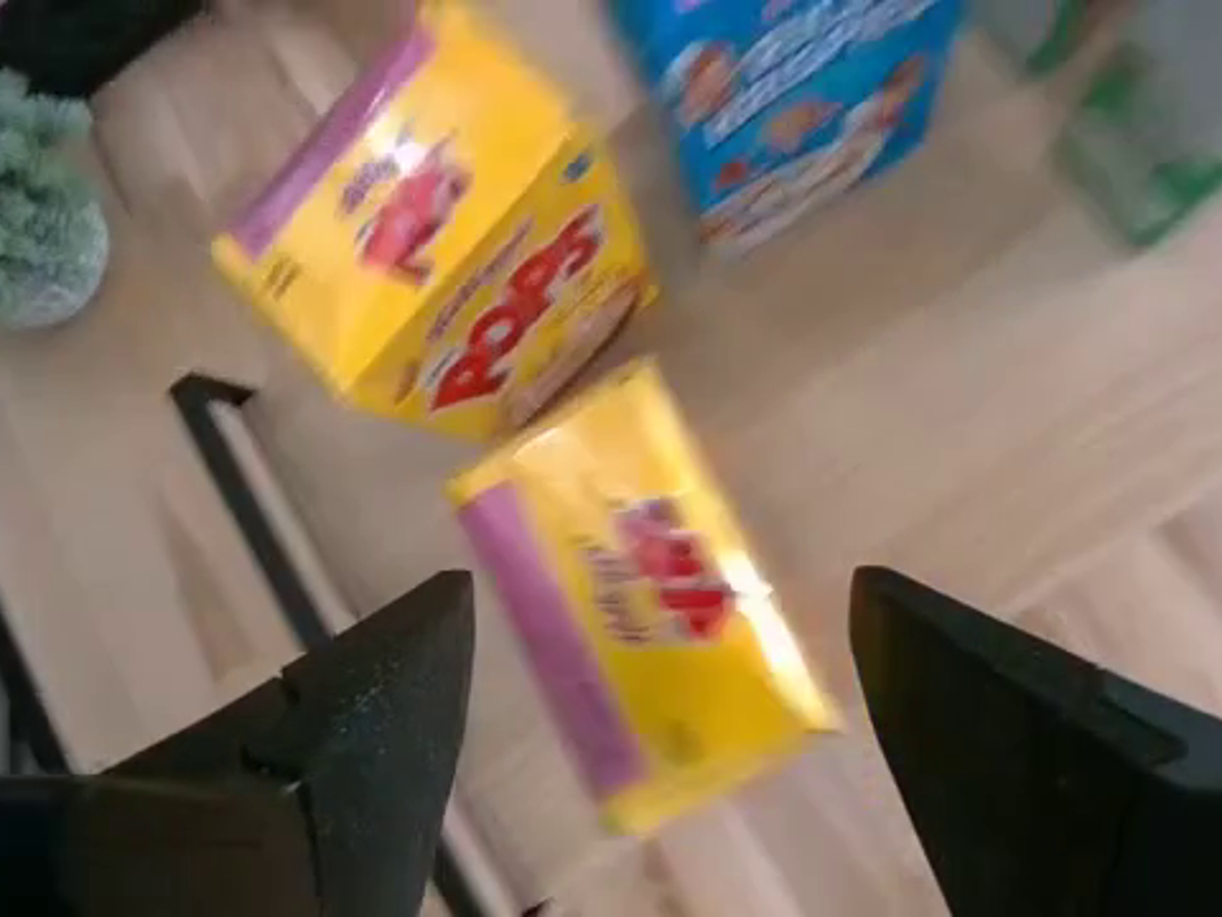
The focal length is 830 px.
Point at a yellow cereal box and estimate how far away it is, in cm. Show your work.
Location: (434, 253)
Endpoints: (320, 370), (570, 119)
Size in the image = √((570 - 320)² + (370 - 119)²) = 354 px
Real size ≈ 6.5 cm
Distance = focal length × real size / size in the image = 830 × 6.5 / 354 = 15.2 cm
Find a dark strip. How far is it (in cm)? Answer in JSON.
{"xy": [197, 390], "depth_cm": 26.4}
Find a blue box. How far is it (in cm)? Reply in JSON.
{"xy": [795, 80], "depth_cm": 18.0}
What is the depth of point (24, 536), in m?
0.488
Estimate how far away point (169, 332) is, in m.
0.479
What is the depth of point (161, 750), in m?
0.061
